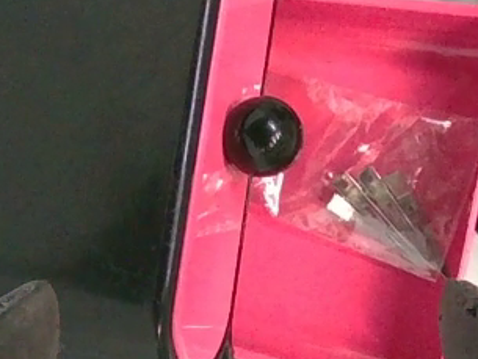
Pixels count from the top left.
Would a ruler show the round black knob at [262, 134] as wider than 1.3 cm? (yes/no)
yes
Say the depth of the round black knob at [262, 134].
About 24.9 cm.
